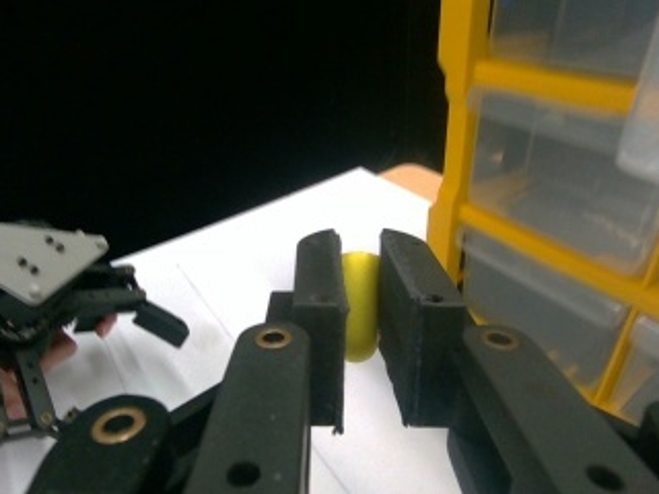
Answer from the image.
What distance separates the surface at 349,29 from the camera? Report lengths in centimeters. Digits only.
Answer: 133.0
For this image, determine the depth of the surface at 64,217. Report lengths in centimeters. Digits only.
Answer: 107.0
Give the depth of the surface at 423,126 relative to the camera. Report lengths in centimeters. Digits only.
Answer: 144.0
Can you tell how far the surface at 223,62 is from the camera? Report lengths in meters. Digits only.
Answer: 1.143
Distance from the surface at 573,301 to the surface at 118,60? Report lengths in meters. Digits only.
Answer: 1.059
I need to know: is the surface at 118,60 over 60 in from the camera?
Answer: No.
